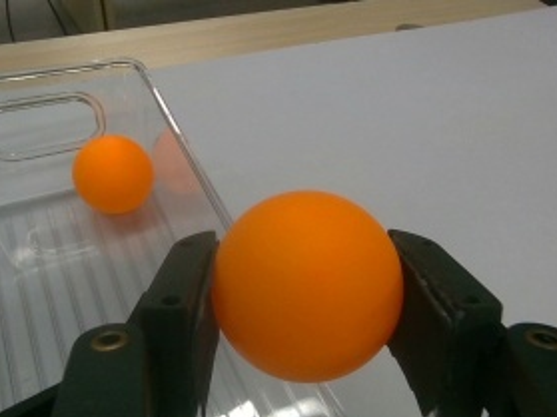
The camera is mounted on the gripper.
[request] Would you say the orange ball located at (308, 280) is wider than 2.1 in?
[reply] No.
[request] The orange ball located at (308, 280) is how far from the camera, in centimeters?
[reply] 6.7
